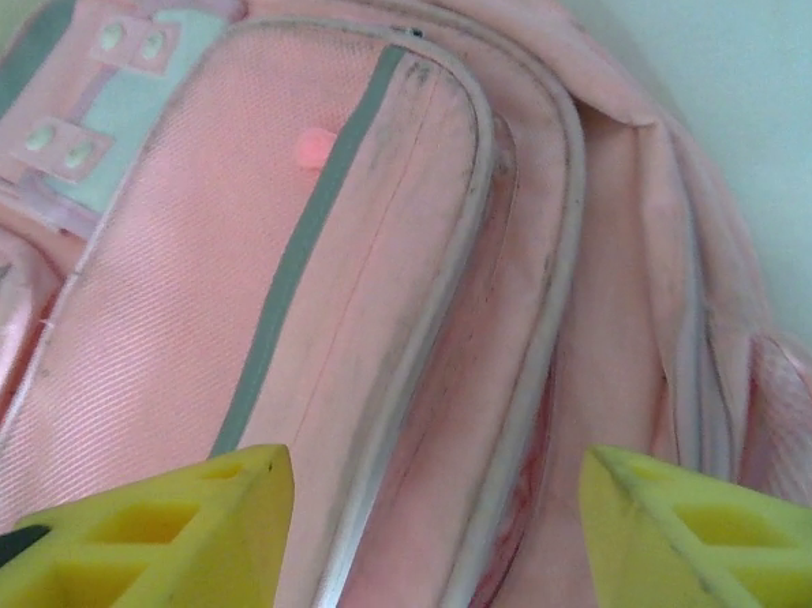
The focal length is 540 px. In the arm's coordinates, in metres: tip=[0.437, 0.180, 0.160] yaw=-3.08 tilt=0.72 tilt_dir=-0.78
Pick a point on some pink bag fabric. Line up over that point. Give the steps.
Pink bag fabric: pixel (399, 216)
Going straight down, the gripper lands at: (564, 406)
Gap right in the picture ≈ -0.039 m
Gap up in the picture ≈ 0.054 m
Picture right, in the arm's axes = (cos(yaw), sin(yaw)) = (cos(-3.08), sin(-3.08)) = (-0.998, -0.062)
Picture up, in the arm's axes = (-sin(yaw), cos(yaw)) = (0.062, -0.998)
Move = gap right * picture right + gap up * picture up = -0.039 * (-0.998, -0.062) + 0.054 * (0.062, -0.998) = (0.042, -0.051) m
Target = tip + move = (0.437, 0.180) + (0.042, -0.051) = (0.479, 0.129) m
Length of the move = sqrt(0.042^2 + (-0.051)^2) = 0.066 m
Lined up already (within 0.02 m)? 0.066 >= 0.02, so no
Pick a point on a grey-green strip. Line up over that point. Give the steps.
Grey-green strip: pixel (287, 277)
Going straight down, the gripper lands at: (564, 406)
Gap right in the picture ≈ -0.074 m
Gap up in the picture ≈ 0.038 m
Picture right, in the arm's axes = (cos(yaw), sin(yaw)) = (cos(-3.08), sin(-3.08)) = (-0.998, -0.062)
Picture up, in the arm's axes = (-sin(yaw), cos(yaw)) = (0.062, -0.998)
Move = gap right * picture right + gap up * picture up = -0.074 * (-0.998, -0.062) + 0.038 * (0.062, -0.998) = (0.076, -0.033) m
Target = tip + move = (0.437, 0.180) + (0.076, -0.033) = (0.513, 0.147) m
Length of the move = sqrt(0.076^2 + (-0.033)^2) = 0.083 m
Lined up already (within 0.02 m)? 0.083 >= 0.02, so no
